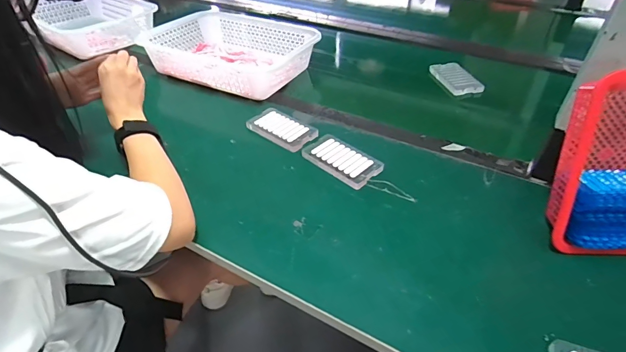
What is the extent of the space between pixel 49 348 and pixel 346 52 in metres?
1.63

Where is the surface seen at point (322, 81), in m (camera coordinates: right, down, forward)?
(0.052, -0.512, 2.010)

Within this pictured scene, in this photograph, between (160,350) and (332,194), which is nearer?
(332,194)

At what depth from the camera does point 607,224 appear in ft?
1.55

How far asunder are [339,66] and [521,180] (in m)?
1.41

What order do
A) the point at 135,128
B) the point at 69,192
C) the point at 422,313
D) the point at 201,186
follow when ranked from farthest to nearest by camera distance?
the point at 201,186 → the point at 135,128 → the point at 422,313 → the point at 69,192

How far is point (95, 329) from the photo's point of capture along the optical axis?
23.03 inches

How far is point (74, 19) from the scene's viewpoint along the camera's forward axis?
1.19m

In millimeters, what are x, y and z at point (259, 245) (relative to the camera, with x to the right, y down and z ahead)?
(-71, 93, 499)

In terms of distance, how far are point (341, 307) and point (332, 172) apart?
0.23 metres

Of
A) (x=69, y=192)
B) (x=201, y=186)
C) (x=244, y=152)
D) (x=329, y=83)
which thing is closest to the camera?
(x=69, y=192)

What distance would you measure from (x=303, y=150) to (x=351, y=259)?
23.0 cm

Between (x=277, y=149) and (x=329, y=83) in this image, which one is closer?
(x=277, y=149)

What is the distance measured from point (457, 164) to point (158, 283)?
1.949 ft

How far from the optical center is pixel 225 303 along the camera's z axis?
121.1cm

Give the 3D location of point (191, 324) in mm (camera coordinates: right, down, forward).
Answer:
(-391, 474, 1192)

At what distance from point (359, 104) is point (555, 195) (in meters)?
1.49

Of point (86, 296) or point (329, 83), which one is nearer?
point (86, 296)

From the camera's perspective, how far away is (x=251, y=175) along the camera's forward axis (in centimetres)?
60.8

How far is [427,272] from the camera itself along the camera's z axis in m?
0.48

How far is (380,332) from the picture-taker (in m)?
0.41

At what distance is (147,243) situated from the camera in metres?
0.43

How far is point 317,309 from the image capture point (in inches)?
16.72
